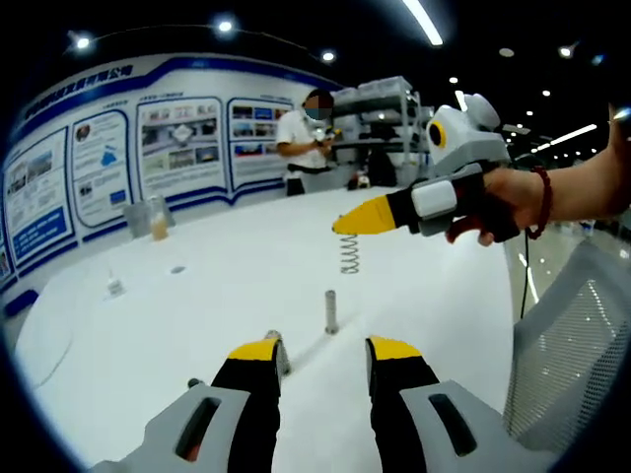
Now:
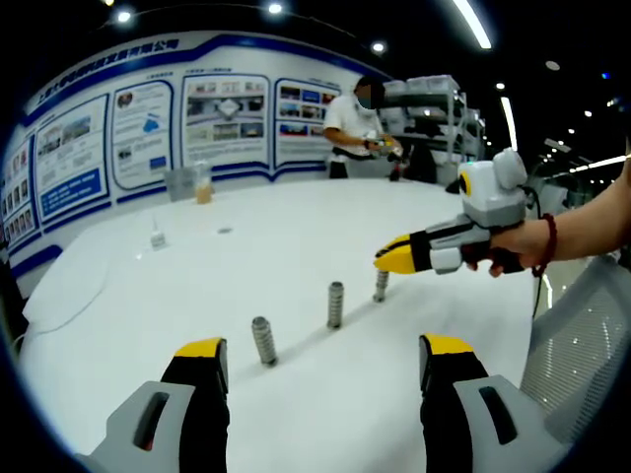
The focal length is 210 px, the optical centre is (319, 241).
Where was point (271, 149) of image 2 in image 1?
[228, 172]
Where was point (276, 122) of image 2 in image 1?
[230, 144]
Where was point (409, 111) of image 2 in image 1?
[363, 117]
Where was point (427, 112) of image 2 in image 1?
[381, 116]
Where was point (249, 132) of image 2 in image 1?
[205, 157]
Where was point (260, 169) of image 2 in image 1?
[219, 194]
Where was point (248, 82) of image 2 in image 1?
[201, 105]
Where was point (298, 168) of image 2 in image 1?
[256, 188]
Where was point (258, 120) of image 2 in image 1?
[213, 144]
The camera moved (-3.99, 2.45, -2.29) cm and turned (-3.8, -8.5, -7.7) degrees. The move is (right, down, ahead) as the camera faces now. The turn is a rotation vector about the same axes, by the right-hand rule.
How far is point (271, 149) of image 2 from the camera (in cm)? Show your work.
Same point in image 1: (228, 172)
Lens distortion: too large to triangulate
Depth ≈ 215.0 cm
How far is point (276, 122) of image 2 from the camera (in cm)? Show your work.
Same point in image 1: (230, 144)
Lens distortion: too large to triangulate
Depth ≈ 205.0 cm
